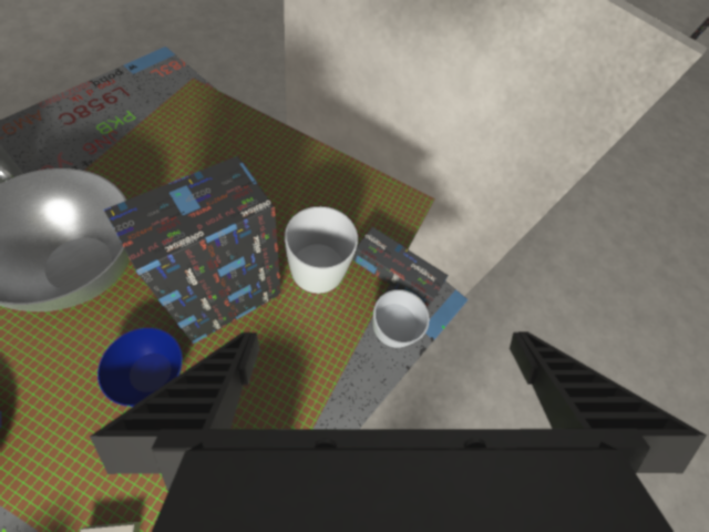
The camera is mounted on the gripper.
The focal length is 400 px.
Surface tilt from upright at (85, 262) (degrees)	90
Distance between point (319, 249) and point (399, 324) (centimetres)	14.5
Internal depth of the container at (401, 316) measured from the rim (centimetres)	3.0
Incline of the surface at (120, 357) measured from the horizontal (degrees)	57
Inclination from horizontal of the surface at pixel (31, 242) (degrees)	43
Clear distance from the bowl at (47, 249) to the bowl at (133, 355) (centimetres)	5.2
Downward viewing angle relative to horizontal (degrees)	62
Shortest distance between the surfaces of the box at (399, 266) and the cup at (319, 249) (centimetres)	1.0
